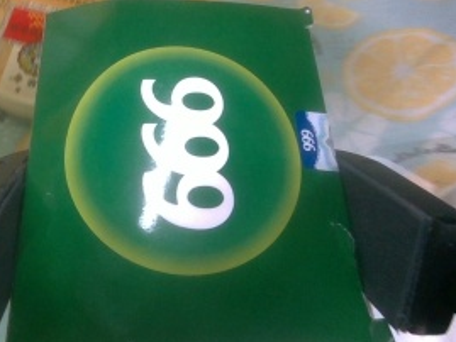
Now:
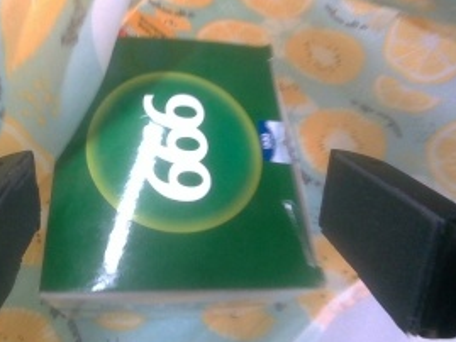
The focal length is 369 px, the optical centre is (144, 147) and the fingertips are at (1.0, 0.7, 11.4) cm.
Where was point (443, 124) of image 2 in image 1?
[361, 39]
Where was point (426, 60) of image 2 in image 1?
out of view
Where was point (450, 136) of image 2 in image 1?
[366, 51]
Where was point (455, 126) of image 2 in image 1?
[371, 41]
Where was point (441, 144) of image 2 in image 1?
[358, 60]
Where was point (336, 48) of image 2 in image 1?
out of view
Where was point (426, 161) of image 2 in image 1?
[342, 78]
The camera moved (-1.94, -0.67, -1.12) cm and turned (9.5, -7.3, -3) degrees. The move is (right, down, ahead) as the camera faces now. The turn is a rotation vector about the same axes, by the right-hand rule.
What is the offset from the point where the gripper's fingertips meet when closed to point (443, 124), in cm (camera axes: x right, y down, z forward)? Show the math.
In image 1: (361, 39)
Lens distortion: small, but the shift is too small to rely on once the turn is undone
Depth ≈ 20.6 cm
Right of the camera ≈ 16.9 cm
Down from the camera ≈ -1.3 cm
Offset = (right, down, depth) − fingertips = (16.9, -1.3, 20.6) − (1.0, 0.7, 11.4) = (15.9, -2.0, 9.2) cm
Is that point where the fingertips would close? no
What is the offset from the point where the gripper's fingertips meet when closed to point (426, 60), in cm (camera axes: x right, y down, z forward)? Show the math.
In image 1: out of view, so can't triangulate
Depth ≈ 22.6 cm
Right of the camera ≈ 17.5 cm
Down from the camera ≈ -5.4 cm
Offset = (right, down, depth) − fingertips = (17.5, -5.4, 22.6) − (1.0, 0.7, 11.4) = (16.5, -6.1, 11.2) cm
Is that point where the fingertips would close? no
